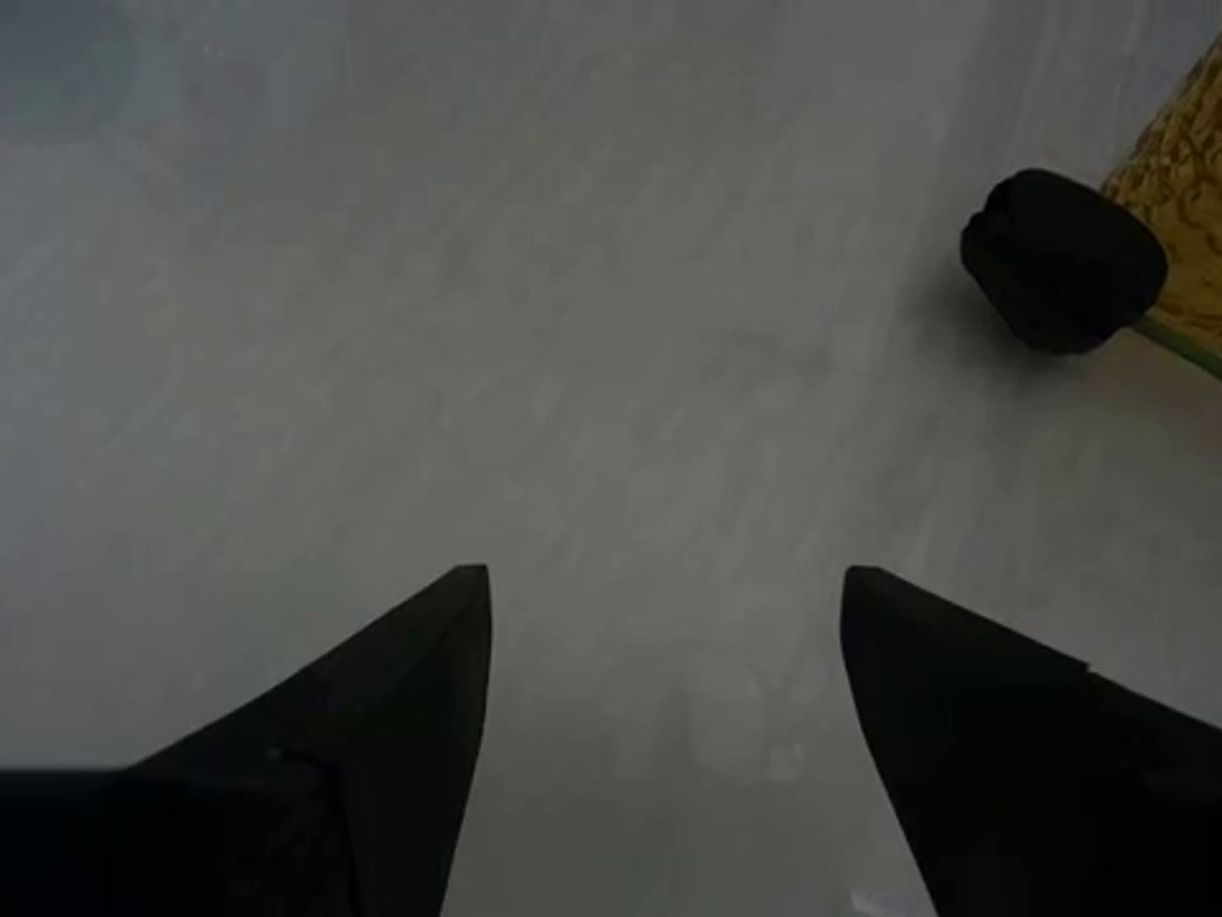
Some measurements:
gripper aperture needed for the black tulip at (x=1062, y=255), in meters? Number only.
0.043
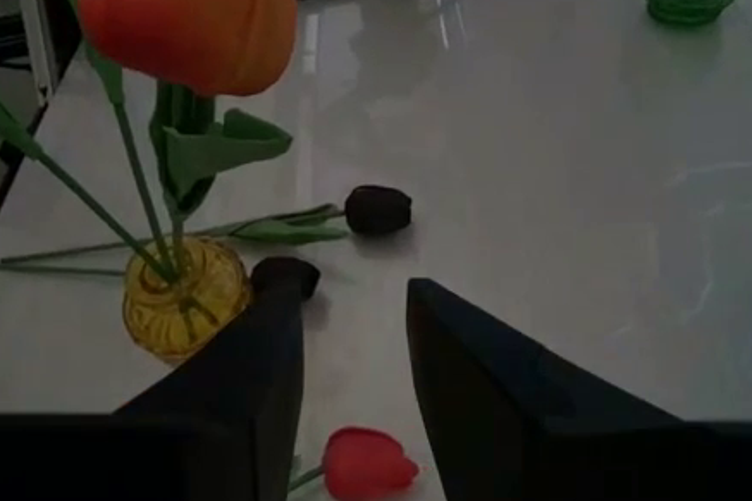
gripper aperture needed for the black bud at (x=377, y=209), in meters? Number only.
0.044
